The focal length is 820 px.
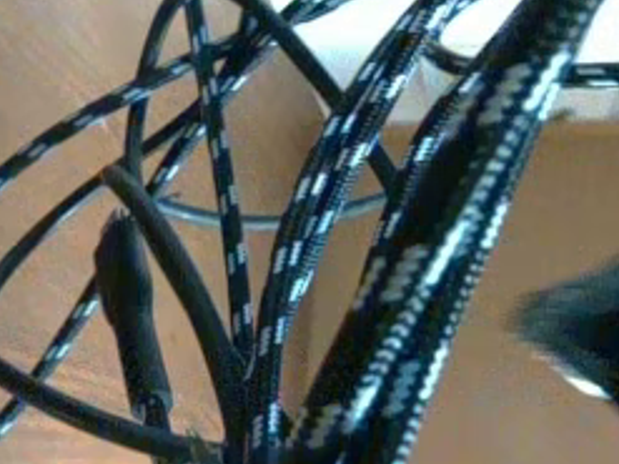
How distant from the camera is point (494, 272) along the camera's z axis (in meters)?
1.036

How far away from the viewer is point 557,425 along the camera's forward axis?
97.7 centimetres

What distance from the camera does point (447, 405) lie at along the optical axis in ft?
3.311

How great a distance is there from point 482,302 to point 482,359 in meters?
0.071

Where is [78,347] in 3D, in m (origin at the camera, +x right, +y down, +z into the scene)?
(-0.123, 0.061, 0.428)

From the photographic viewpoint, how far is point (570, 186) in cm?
104.9

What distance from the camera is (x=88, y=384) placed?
0.443 metres

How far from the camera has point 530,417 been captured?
0.984 meters

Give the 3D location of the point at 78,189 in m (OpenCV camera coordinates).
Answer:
(-0.115, -0.021, 0.397)

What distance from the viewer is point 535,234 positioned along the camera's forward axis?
1039mm

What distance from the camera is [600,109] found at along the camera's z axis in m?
1.049

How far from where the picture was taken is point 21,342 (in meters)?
0.374

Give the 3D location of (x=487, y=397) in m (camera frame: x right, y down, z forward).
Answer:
(0.213, 0.199, 1.001)
